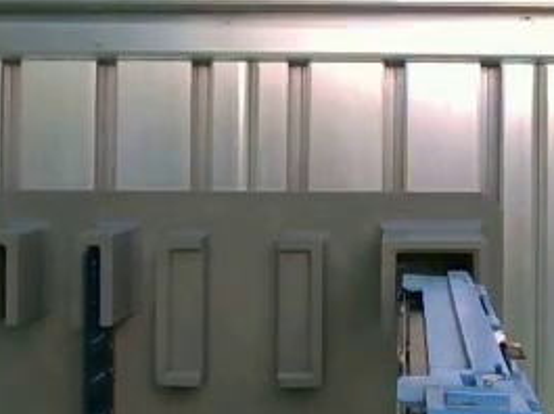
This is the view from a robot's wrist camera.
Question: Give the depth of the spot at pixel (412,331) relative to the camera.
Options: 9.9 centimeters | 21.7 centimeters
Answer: 21.7 centimeters

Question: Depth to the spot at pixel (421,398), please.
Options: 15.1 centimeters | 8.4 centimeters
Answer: 15.1 centimeters

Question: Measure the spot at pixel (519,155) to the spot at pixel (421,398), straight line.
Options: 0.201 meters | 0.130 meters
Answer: 0.201 meters

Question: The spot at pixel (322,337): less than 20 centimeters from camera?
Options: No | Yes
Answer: No

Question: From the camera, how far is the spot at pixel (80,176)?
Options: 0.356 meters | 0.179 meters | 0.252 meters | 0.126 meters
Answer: 0.356 meters

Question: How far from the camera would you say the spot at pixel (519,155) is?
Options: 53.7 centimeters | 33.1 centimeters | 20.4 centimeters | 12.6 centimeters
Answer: 33.1 centimeters

